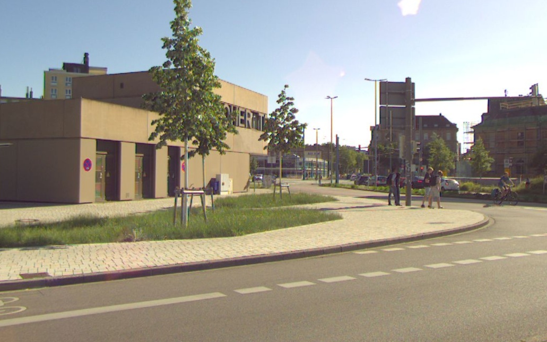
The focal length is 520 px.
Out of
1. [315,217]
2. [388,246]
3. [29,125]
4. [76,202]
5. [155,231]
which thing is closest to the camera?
[388,246]

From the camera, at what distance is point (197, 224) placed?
40.1ft

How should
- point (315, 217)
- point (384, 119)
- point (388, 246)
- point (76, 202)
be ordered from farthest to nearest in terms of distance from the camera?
1. point (384, 119)
2. point (76, 202)
3. point (315, 217)
4. point (388, 246)

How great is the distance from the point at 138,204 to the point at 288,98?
946cm

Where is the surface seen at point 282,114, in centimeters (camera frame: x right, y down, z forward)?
(43, -274, 2653)

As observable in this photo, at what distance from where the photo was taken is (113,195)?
1001 inches

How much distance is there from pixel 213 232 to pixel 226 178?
23509mm

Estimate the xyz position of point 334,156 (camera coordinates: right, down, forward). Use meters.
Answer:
(8.78, -2.02, 76.61)

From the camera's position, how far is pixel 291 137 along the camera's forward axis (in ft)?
87.3

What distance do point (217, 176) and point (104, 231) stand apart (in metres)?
22.6

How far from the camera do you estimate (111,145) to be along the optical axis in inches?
997

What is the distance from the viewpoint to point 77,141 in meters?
22.7

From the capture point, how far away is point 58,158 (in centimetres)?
2309

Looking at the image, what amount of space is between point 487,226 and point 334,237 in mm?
5706

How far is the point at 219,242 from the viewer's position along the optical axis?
33.8 ft

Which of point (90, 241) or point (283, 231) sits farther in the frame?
point (283, 231)

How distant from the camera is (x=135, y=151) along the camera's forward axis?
27611 mm

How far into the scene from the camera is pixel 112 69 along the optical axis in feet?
109

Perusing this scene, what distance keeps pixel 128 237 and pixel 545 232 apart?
9.69m

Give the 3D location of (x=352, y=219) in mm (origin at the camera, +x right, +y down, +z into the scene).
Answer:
(2325, 1375, 15747)

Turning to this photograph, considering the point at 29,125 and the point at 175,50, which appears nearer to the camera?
the point at 175,50

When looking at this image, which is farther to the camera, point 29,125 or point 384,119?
point 384,119

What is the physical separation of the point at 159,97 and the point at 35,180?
1284 cm
